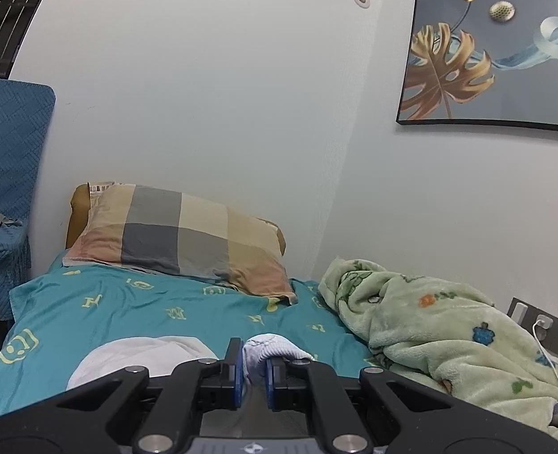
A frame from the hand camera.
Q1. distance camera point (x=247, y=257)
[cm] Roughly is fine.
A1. 109 cm

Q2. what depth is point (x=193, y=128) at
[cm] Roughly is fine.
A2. 126 cm

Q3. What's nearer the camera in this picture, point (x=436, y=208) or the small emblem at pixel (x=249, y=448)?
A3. the small emblem at pixel (x=249, y=448)

